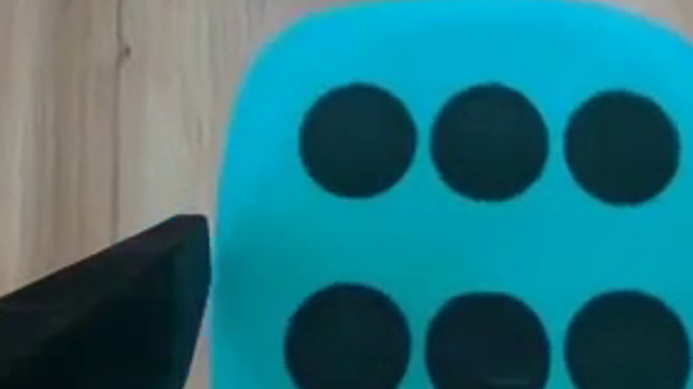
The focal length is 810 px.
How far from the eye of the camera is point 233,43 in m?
0.29

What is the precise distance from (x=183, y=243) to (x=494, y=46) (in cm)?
5.3

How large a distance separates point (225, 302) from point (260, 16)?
195 millimetres

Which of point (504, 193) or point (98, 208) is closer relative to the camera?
point (504, 193)

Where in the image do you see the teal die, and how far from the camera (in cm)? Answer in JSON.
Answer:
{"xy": [487, 250], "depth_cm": 11.4}

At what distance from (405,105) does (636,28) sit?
0.04 meters

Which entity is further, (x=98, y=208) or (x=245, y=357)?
(x=98, y=208)

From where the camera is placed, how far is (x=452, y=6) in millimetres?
123

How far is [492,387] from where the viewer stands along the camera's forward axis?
0.11 metres

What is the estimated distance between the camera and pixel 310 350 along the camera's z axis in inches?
4.49

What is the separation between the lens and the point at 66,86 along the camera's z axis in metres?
0.30

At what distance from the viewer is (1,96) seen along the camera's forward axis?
0.981 feet

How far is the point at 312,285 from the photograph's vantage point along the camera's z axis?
0.12 metres

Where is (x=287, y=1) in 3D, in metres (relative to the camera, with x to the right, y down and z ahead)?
(-0.021, -0.071, 0.295)

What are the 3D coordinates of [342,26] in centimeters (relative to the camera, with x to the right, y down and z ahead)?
(0.0, -2.6, 12.4)

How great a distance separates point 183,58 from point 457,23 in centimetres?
19.1

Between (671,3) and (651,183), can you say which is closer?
(651,183)

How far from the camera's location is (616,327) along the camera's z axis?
110 mm
